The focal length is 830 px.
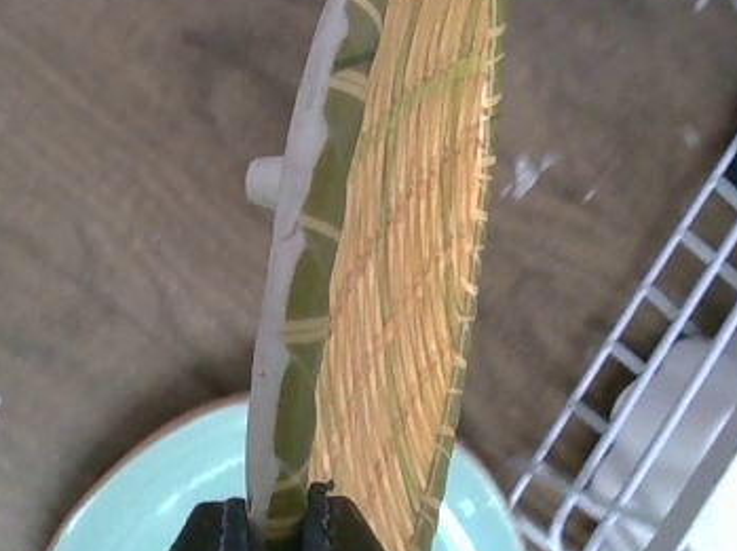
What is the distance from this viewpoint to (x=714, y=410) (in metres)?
0.329

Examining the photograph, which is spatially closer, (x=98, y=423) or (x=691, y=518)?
(x=691, y=518)

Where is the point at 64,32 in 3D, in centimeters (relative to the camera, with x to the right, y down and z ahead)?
(-10.9, -8.7, 28.3)

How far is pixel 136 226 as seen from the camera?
11.65 inches

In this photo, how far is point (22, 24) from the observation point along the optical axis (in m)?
0.277

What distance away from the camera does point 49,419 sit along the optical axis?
288mm

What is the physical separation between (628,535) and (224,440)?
16.5 cm

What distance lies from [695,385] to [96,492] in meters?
0.220

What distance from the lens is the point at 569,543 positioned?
371mm

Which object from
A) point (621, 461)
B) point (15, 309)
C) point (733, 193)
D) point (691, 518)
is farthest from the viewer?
point (733, 193)

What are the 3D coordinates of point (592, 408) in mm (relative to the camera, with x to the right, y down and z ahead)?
(95, 57, 372)

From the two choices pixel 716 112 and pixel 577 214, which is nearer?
pixel 577 214

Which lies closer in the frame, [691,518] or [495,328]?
[691,518]

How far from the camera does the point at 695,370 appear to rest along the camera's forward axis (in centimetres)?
32.6

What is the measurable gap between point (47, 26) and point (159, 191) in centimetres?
7.1

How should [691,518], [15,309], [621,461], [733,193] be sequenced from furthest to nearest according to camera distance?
[733,193], [621,461], [15,309], [691,518]

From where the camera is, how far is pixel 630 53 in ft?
1.222

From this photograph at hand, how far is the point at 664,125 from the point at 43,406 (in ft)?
0.942

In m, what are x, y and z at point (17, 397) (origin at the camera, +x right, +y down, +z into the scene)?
(-0.125, 0.044, 0.283)

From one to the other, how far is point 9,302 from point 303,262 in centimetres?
23.1

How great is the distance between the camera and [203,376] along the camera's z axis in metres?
0.308

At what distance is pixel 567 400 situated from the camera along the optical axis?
0.367 metres

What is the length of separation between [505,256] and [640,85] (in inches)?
3.95
